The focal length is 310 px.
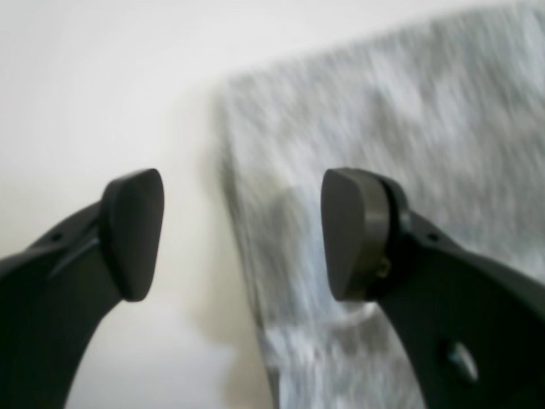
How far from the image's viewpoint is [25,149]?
7.81 inches

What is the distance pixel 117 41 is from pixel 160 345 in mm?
183

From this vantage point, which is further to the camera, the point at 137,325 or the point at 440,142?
the point at 137,325

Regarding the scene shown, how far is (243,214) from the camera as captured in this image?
6.15 inches

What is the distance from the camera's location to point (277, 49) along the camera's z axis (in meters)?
0.152

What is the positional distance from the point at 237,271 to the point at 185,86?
0.344 ft

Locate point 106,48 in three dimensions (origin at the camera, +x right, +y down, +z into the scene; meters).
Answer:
(-0.100, -0.094, 0.179)

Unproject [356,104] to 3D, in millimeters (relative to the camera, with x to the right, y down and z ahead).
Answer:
(38, -46, 144)

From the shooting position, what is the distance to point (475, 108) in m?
0.134

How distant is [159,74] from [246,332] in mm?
150

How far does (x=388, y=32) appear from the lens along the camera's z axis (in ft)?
0.457

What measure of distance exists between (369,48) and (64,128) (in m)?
0.186

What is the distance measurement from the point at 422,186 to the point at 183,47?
140 millimetres

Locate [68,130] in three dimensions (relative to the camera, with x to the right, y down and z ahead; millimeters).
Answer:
(-131, -47, 189)

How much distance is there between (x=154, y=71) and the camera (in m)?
0.171

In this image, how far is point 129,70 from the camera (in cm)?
17.6

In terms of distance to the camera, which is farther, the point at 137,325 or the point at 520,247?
the point at 137,325

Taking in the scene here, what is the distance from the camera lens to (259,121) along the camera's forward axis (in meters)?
0.153

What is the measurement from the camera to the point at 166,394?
18.2cm
